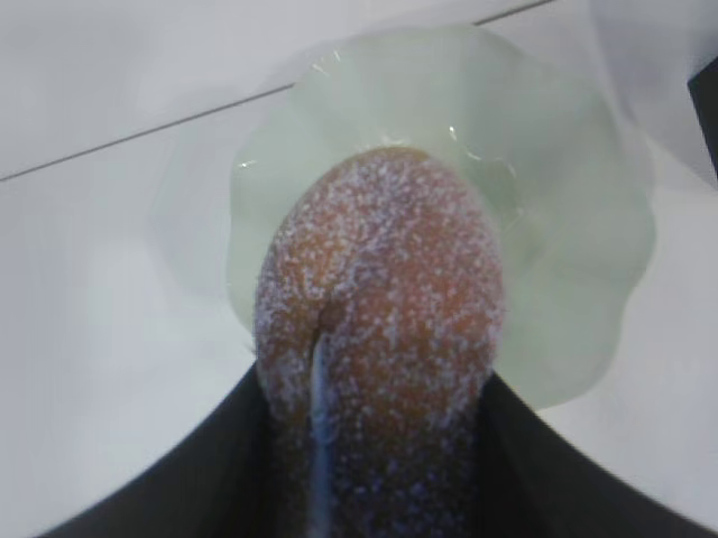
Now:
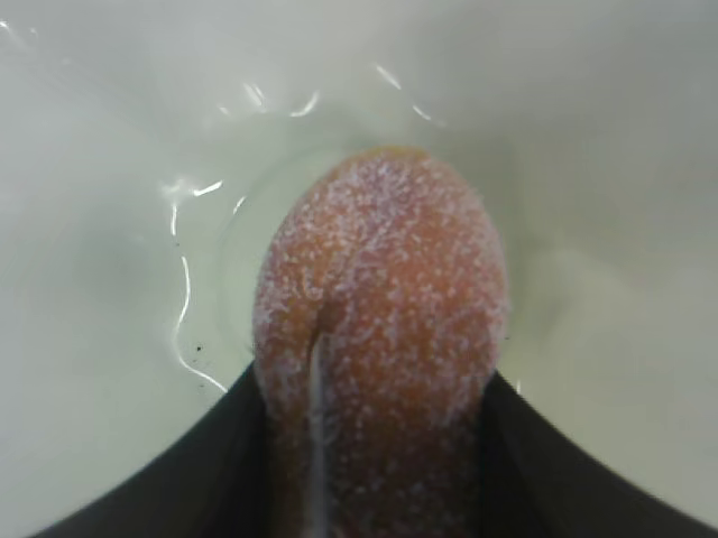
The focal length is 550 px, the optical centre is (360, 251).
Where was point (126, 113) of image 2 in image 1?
[322, 142]
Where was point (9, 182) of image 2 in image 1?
[273, 169]
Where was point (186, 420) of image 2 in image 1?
hidden
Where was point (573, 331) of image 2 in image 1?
[537, 257]
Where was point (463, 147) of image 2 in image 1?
[482, 164]
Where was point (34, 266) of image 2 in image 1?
[275, 210]
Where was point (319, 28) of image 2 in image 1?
[414, 106]
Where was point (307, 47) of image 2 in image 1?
[408, 114]
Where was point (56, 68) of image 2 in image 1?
[301, 120]
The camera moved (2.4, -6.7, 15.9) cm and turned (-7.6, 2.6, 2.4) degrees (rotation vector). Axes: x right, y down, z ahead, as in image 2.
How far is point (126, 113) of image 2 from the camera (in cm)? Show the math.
Match in image 1: (322, 142)
Lens distortion: small
Corrected for the turn = (322, 142) rotated by (7.6, -2.6, -2.4) degrees = (289, 65)
Parallax in x = 289 - 126 = 163 px
Pixels from centre = 289 - 360 = -71 px
Depth = (focal length * move right - pixels from centre * move ahead) / parallax = (550 * 2.4 - (-71) * 15.9) / 163 = (1320 - (-1128.9)) / 163 = 2448.9 / 163 = 15.0 cm
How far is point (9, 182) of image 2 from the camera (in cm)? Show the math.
Match in image 1: (273, 169)
Lens distortion: small
Corrected for the turn = (273, 169) rotated by (7.6, -2.6, -2.4) degrees = (239, 96)
Parallax in x = 239 - 9 = 230 px
Pixels from centre = 239 - 360 = -121 px
Depth = (focal length * move right - pixels from centre * move ahead) / parallax = (550 * 2.4 - (-121) * 15.9) / 230 = (1320 - (-1923.9)) / 230 = 3243.9 / 230 = 14.1 cm
